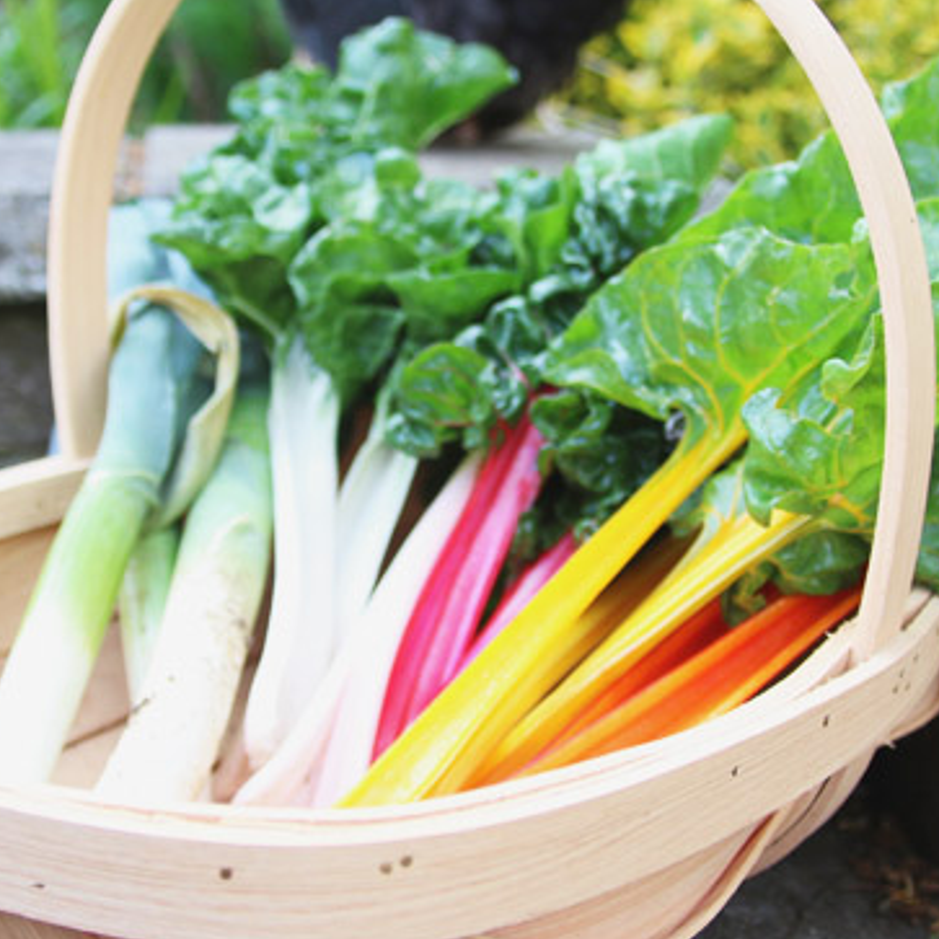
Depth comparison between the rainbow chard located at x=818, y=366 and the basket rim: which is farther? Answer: The rainbow chard.
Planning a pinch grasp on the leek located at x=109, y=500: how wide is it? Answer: 3.6cm.
